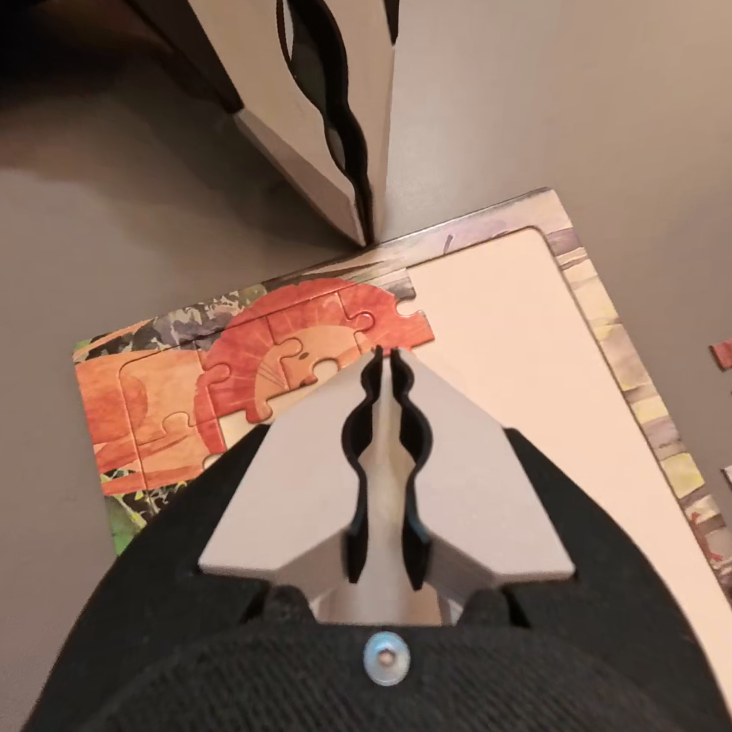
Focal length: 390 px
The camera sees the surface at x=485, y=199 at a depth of 7 inches.
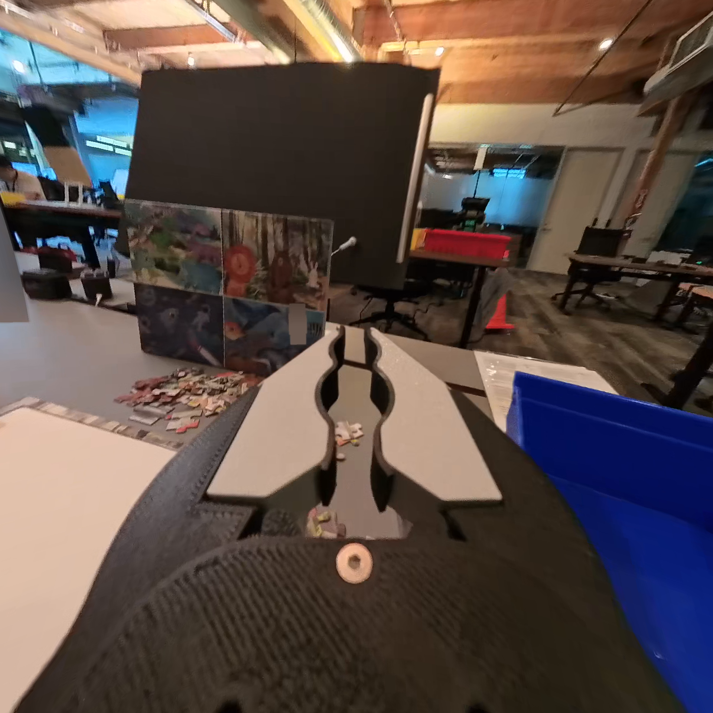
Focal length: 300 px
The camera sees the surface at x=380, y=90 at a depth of 15 inches.
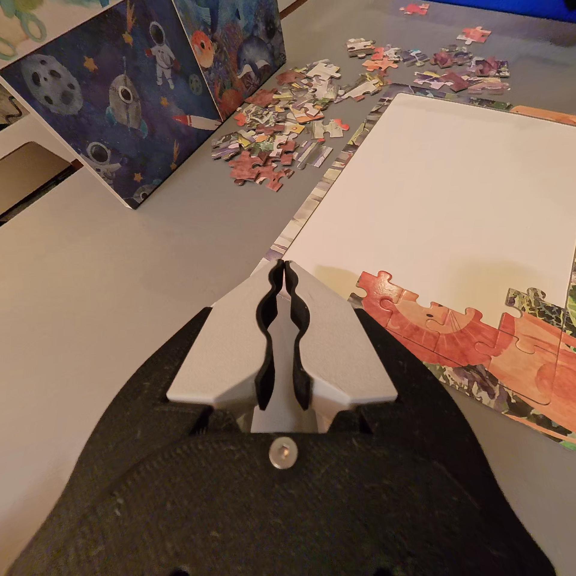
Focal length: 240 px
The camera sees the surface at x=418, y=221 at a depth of 8 inches.
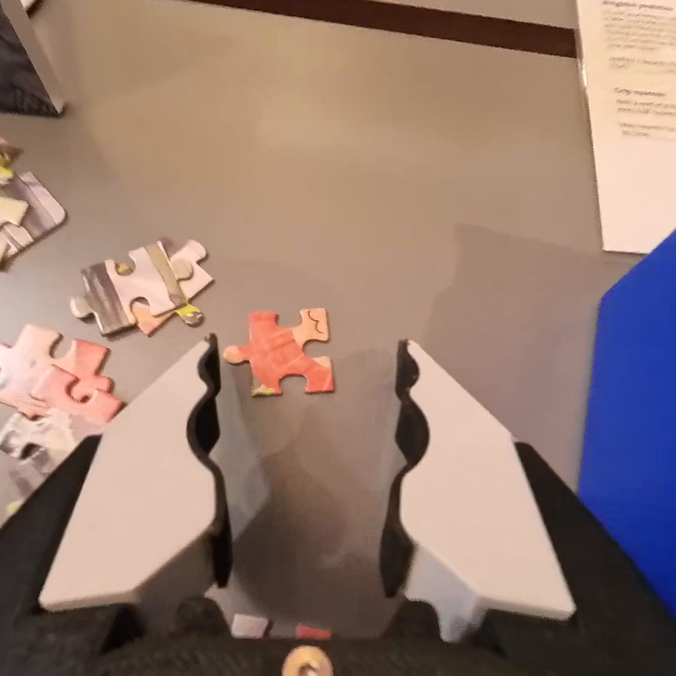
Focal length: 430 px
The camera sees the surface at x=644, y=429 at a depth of 5 inches.
